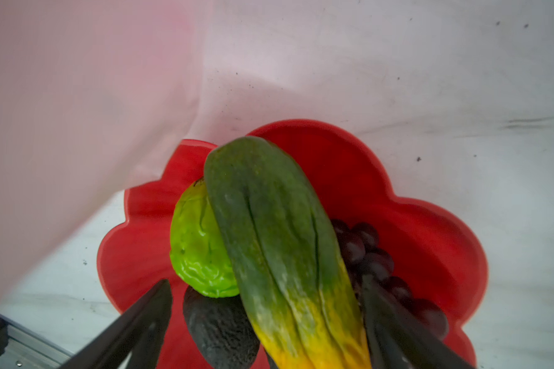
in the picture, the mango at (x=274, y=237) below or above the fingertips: above
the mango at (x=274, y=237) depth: 3 in
